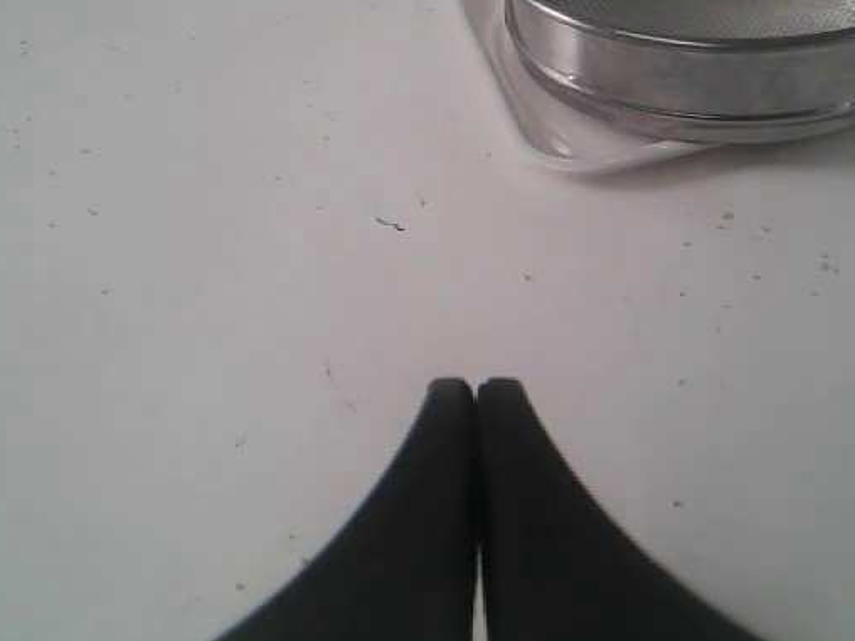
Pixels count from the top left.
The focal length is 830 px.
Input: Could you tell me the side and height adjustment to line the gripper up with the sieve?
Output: Jog 0.093 m to the right and 0.022 m up.
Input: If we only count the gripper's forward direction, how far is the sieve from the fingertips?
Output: 0.187 m more.
